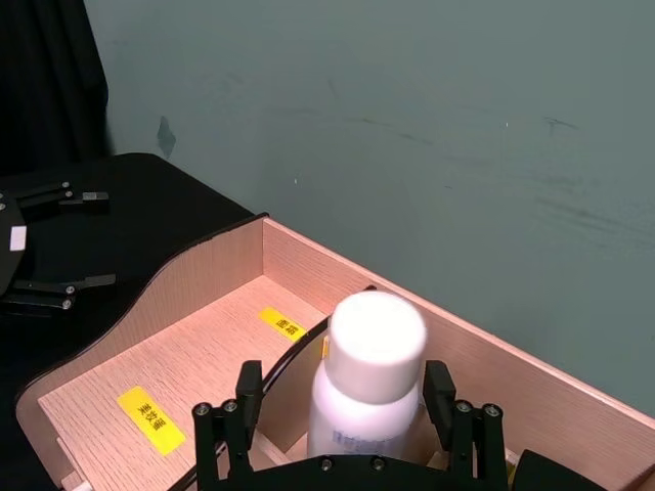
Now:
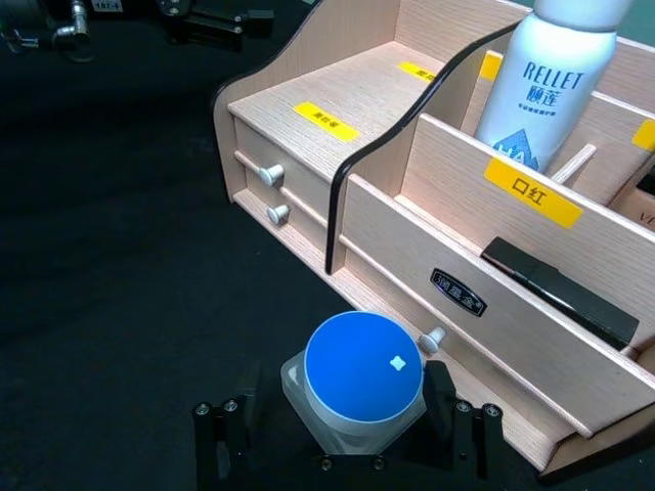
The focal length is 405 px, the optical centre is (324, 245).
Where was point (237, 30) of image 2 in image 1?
[67, 304]
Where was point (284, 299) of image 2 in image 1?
out of view
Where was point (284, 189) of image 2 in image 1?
out of view
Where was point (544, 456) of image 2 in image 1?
out of view
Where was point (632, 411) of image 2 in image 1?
out of view
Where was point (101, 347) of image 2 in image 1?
out of view
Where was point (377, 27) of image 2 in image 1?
[239, 270]
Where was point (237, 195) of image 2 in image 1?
[67, 480]
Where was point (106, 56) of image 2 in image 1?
out of view
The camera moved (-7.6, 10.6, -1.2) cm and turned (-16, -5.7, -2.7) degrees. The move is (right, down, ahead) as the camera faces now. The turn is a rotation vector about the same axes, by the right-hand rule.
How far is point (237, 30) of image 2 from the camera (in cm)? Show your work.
Same point in image 1: (67, 304)
Lens distortion: small
Corrected for the turn = (67, 304) rotated by (16, 5.7, 2.7) degrees = (120, 179)
Shift in y = 179 - 30 = 149 px
Pixels from centre = 179 - 245 = -66 px
Depth = (focal length × move down - pixels from centre × move ahead) / shift = (405 × 10.6 - (-66) × (-1.2)) / 149 = (4293 - 79.2) / 149 = 4213.8 / 149 = 28.3 cm
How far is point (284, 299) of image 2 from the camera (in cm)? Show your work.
Same point in image 1: out of view, so can't triangulate
Estimated depth ≈ 26.6 cm
